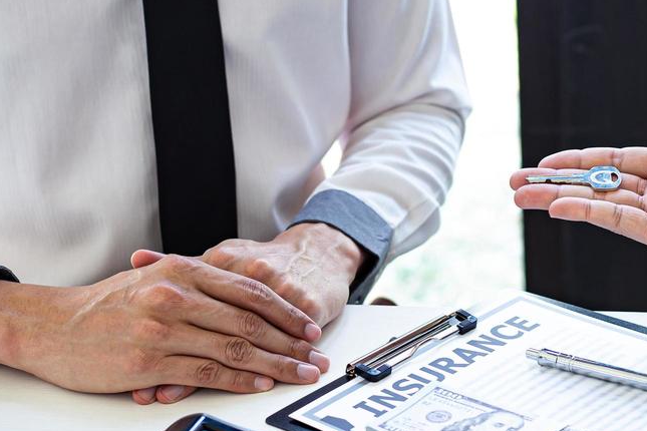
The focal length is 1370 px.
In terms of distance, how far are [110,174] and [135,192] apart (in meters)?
0.03

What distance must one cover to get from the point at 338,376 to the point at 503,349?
14cm

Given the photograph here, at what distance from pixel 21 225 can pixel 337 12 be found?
16.5 inches

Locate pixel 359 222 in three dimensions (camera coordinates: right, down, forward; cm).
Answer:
(4, 1, 147)

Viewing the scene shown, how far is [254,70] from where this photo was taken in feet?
4.94

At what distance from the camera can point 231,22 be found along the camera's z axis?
1.48m

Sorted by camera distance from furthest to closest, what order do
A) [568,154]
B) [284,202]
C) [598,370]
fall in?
[284,202] > [568,154] > [598,370]

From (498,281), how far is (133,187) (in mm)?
1299

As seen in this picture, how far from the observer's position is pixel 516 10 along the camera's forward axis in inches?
89.6

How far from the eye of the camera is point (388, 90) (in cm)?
166

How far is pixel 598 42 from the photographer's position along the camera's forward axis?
2.26m

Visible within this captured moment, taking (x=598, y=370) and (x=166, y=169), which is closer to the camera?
(x=598, y=370)

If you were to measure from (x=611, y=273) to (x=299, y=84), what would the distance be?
1.04 meters

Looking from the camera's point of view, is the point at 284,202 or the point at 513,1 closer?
the point at 284,202

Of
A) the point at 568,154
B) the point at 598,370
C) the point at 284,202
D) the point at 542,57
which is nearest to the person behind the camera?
the point at 598,370

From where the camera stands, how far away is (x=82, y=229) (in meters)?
1.50

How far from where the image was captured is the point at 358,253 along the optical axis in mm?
1433

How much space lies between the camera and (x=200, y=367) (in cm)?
117

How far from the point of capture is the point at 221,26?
1.47 m

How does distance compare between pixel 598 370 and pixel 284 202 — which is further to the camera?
pixel 284 202

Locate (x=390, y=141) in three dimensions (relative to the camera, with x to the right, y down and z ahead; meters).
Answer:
(0.08, -0.09, 1.60)

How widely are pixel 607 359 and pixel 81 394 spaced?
453 millimetres

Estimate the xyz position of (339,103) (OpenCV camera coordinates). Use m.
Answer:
(0.02, -0.13, 1.60)
